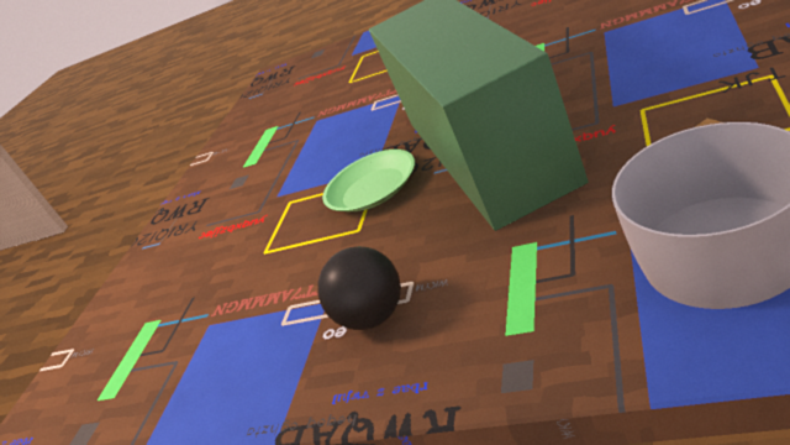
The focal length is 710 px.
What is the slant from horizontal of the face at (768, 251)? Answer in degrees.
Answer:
roughly 86 degrees
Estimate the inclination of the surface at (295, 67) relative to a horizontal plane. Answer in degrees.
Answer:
roughly 0 degrees
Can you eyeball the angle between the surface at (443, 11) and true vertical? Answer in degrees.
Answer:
roughly 90 degrees
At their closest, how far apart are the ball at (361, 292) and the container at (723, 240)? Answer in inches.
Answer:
roughly 6 in
